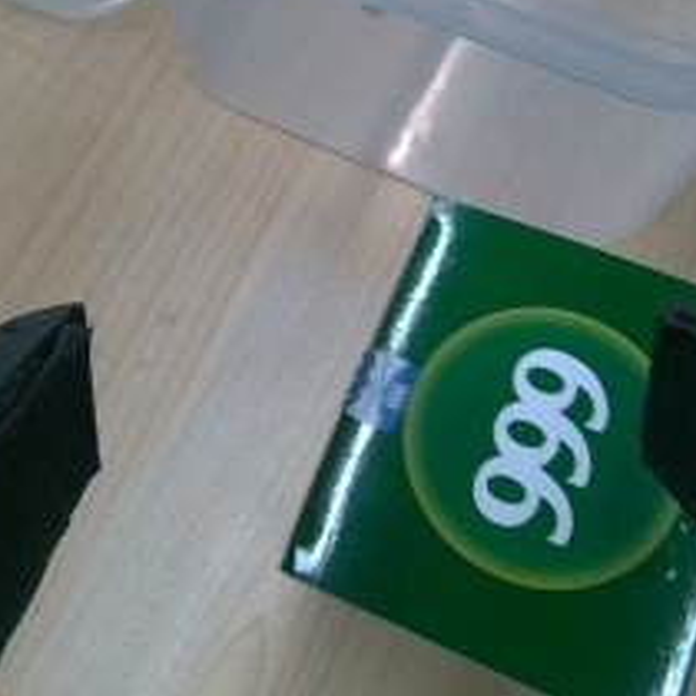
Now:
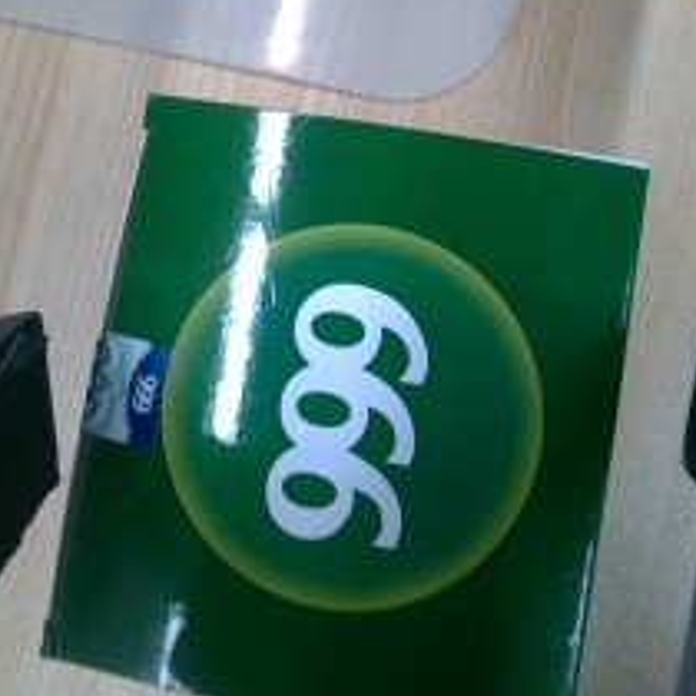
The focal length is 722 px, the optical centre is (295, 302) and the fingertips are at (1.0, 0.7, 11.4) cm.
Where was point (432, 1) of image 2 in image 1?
[600, 179]
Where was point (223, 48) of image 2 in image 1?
[429, 179]
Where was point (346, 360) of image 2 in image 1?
[548, 403]
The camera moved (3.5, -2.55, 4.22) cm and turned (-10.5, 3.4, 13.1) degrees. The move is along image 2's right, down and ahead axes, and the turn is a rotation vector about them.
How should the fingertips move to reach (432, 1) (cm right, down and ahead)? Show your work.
Match in image 1: (600, 179)
Lens distortion: small
With the camera's turn undone = (600, 179) rotated by (10.5, -3.4, -13.1) degrees = (515, -23)
Shift in x = 515 - 432 = 83 px
Pixels from centre = 515 - 295 = 220 px
Depth = (focal length * move right - pixels from centre * move ahead) / shift = (722 * 3.5 - 220 * 4.22) / 83 = (2527 - 928.4) / 83 = 1598.6 / 83 = 19.3 cm
Right of the camera = (x - centre x) * depth / focal length = (432 - 295) * 19.3 / 722 = 3.7 cm
Down from the camera = (y - centre y) * depth / focal length = (1 - 302) * 19.3 / 722 = -8.0 cm
From the fingertips = (right, down, depth) - fingertips = (3.7, -8.0, 19.3) - (1.0, 0.7, 11.4) = (2.7, -8.7, 7.9) cm
Would closing now pinch that exact spot? no
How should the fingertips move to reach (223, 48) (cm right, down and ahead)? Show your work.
Match in image 1: (429, 179)
Lens distortion: small
With the camera's turn undone = (429, 179) rotated by (10.5, -3.4, -13.1) degrees = (343, 15)
Shift in x = 343 - 223 = 120 px
Pixels from centre = 343 - 295 = 48 px
Depth = (focal length * move right - pixels from centre * move ahead) / shift = (722 * 3.5 - 48 * 4.22) / 120 = (2527 - 202.56) / 120 = 2324.44 / 120 = 19.4 cm
Right of the camera = (x - centre x) * depth / focal length = (223 - 295) * 19.4 / 722 = -1.9 cm
Down from the camera = (y - centre y) * depth / focal length = (48 - 302) * 19.4 / 722 = -6.8 cm
From the fingertips = (right, down, depth) - fingertips = (-1.9, -6.8, 19.4) - (1.0, 0.7, 11.4) = (-2.9, -7.5, 8.0) cm
Would closing now pinch that exact spot? no
